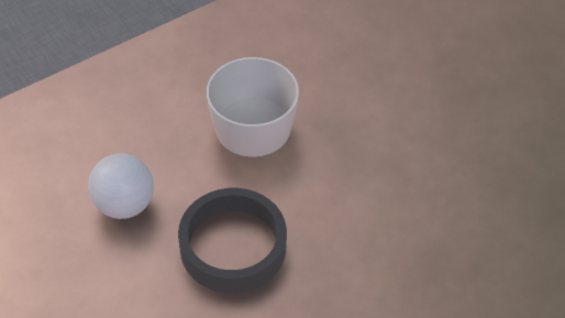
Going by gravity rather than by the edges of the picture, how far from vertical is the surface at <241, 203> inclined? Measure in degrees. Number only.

0

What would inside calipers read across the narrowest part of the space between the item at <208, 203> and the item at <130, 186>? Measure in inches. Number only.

1.3

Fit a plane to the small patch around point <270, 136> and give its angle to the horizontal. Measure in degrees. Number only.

83

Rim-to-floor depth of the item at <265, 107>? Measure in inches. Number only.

1.9

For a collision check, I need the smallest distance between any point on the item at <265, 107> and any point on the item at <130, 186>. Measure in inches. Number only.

3.0

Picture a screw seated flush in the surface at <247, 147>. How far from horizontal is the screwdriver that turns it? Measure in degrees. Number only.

9

